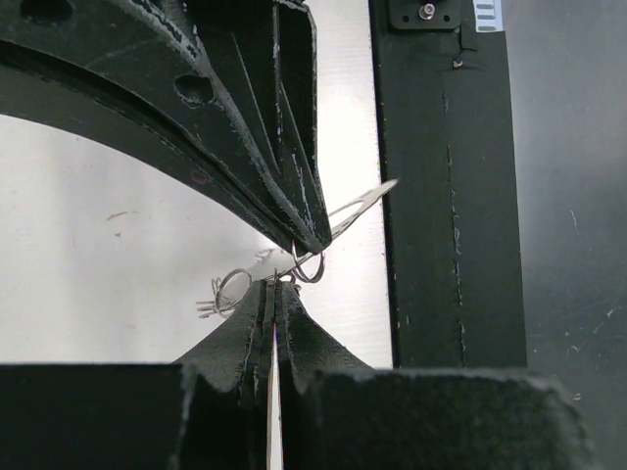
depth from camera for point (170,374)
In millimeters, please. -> ~33 mm
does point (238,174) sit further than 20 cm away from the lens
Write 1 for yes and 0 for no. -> 0
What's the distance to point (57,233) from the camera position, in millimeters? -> ~338 mm
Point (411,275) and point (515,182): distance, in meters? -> ~0.14 m
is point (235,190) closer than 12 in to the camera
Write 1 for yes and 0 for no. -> 1
